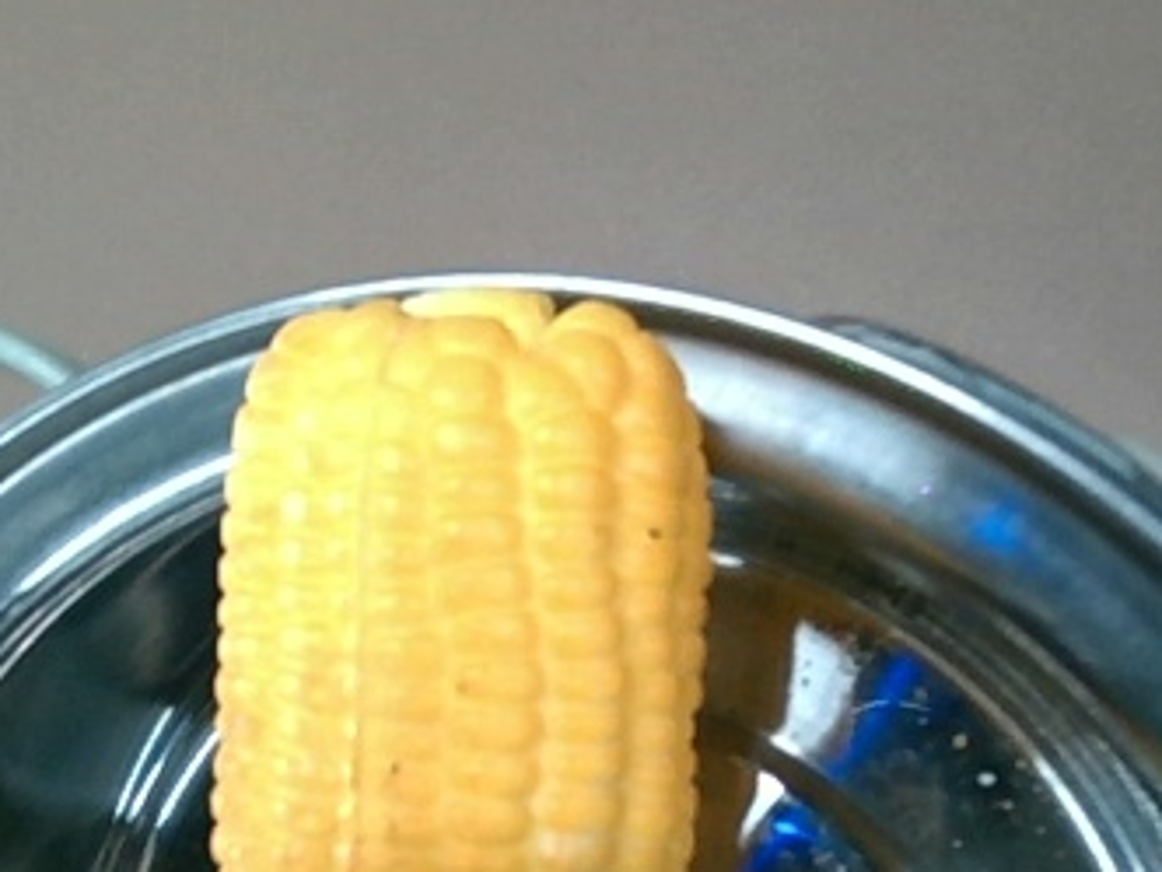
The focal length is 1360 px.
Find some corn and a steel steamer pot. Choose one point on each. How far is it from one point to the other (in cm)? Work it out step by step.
Corn: at (463, 541), depth ≈ 12.4 cm
Steel steamer pot: at (1079, 866), depth ≈ 16.8 cm
Difference across the image ≈ 8.5 cm
Depth difference = 16.8 - 12.4 = 4.4 cm
Distance = sqrt(difference across the image^2 + depth difference^2) = sqrt(8.5^2 + 4.4^2) = 9.6 cm
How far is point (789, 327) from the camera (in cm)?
15.3
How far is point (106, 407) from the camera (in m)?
0.168
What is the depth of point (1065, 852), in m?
0.170
